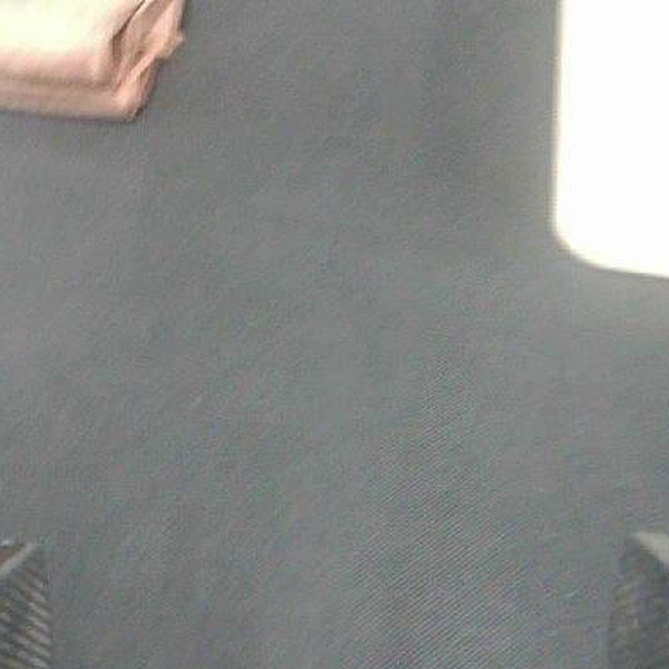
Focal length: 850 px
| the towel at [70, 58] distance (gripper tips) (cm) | 43.8 |
